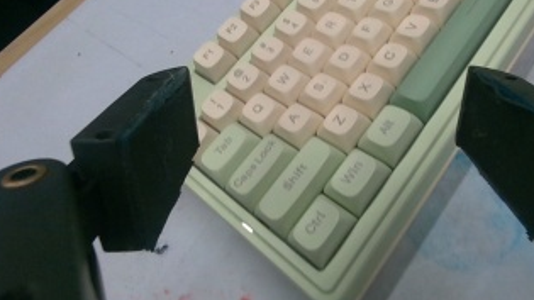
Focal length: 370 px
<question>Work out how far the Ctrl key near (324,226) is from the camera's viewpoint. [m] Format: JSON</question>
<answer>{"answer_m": 0.133}</answer>
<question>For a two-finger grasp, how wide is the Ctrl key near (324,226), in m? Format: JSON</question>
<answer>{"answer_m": 0.017}</answer>
